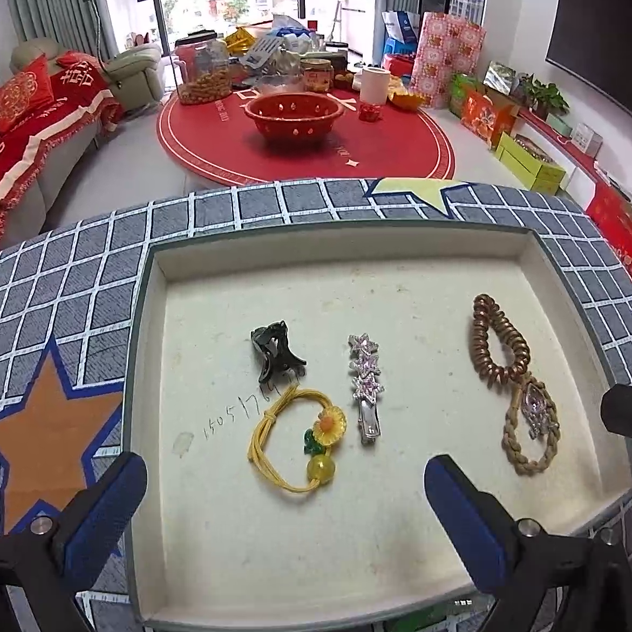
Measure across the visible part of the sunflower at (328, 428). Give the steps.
Real span ≈ 1.9 cm
Edges: (320, 443), (340, 408)
Span in pixels = sqrt((340 - 320)^2 + (443 - 408)^2) = 40 px
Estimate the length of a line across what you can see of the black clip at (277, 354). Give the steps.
Real span ≈ 2.6 cm
Edges: (271, 324), (282, 372)
Span in pixels = sqrt((282 - 271)^2 + (372 - 324)^2) = 49 px
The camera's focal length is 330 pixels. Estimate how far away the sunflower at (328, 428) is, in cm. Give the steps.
Distance = focal length * real span / span in pixels = 330 * 1.9 / 40 = 15.7 cm
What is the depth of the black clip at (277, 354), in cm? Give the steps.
Distance = focal length * real span / span in pixels = 330 * 2.6 / 49 = 17.5 cm
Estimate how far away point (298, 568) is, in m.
0.135
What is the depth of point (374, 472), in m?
0.154
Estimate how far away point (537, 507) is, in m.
0.137
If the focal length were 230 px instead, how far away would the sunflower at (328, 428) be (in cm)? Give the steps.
Distance = focal length * real span / span in pixels = 230 * 1.9 / 40 = 10.9 cm
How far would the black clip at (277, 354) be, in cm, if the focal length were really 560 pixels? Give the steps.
Distance = focal length * real span / span in pixels = 560 * 2.6 / 49 = 29.7 cm
